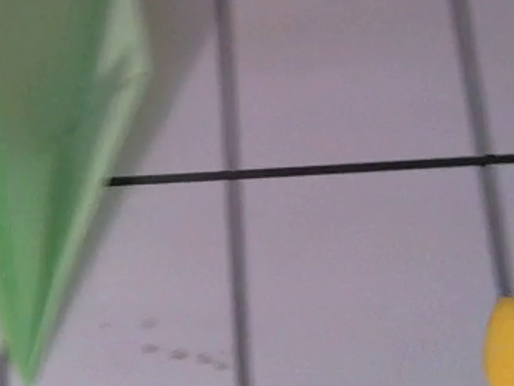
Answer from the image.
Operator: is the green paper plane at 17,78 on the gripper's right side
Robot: No
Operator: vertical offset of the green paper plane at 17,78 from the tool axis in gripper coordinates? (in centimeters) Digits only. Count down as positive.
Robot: 3.1
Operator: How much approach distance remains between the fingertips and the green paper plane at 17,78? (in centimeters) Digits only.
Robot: 17.1
